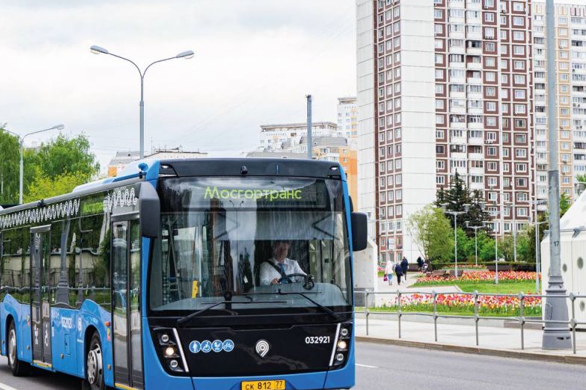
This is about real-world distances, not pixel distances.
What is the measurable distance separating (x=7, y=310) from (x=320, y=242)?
843 cm

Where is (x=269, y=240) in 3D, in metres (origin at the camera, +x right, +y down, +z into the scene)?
(-0.25, 0.48, 11.58)

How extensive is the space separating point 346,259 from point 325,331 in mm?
814

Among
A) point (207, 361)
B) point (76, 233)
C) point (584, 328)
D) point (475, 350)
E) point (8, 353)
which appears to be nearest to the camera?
point (207, 361)

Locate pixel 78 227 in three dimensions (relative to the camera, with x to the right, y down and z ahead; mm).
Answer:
(-2769, 427, 14231)

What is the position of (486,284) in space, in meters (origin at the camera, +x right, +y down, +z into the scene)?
(10.64, 4.92, 60.69)

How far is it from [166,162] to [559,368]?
32.0ft

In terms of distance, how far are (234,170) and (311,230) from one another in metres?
1.05

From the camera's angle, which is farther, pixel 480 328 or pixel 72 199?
pixel 480 328

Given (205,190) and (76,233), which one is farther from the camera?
(76,233)

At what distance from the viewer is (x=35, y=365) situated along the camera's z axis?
16.4 metres

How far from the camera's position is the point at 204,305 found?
37.3 ft

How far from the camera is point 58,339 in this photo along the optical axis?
49.4 feet

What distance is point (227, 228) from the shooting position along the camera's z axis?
455 inches

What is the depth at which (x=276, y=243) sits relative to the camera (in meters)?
11.6

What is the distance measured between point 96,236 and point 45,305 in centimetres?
293

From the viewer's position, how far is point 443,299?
1307 inches

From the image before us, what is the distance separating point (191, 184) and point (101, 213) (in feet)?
6.58

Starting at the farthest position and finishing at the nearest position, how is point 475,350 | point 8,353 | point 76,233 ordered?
point 475,350
point 8,353
point 76,233

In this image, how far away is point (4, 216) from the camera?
18828 millimetres

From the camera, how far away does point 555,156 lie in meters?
23.0

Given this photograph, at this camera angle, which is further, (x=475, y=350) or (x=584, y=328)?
(x=584, y=328)

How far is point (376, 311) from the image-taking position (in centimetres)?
3493
